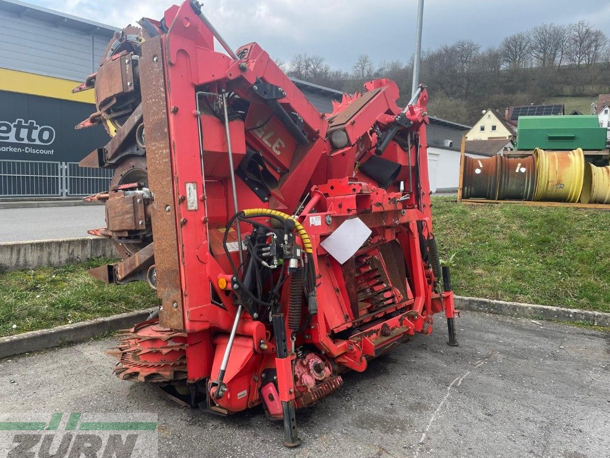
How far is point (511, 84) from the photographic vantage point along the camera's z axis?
200ft

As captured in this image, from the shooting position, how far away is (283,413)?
9.67 ft

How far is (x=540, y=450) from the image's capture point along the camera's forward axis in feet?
9.61

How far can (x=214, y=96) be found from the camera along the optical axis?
3059mm

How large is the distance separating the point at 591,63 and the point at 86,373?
75.4 metres

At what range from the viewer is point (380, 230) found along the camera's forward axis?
4.28 metres

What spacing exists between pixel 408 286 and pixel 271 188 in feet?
5.50

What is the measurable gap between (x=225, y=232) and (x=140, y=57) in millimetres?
1212

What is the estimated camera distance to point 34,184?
51.3 feet

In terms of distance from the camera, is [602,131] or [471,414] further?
[602,131]

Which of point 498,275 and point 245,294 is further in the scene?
point 498,275

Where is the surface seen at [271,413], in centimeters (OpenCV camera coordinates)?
(-21, 117, 302)

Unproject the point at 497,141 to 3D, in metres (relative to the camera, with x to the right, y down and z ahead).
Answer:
(19.08, -8.69, 47.73)

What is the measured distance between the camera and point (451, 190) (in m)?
29.6

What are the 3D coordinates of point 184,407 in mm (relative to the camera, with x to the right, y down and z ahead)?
(-836, 1240, 3315)

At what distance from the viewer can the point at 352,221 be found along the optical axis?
359cm

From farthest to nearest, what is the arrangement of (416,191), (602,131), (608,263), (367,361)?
(602,131) → (608,263) → (416,191) → (367,361)

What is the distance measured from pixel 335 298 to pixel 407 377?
3.47 feet

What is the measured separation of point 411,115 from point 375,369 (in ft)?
8.34

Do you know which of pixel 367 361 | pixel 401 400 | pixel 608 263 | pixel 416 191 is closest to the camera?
pixel 401 400

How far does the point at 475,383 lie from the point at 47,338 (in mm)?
3752

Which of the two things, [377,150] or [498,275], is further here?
[498,275]

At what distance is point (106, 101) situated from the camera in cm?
359
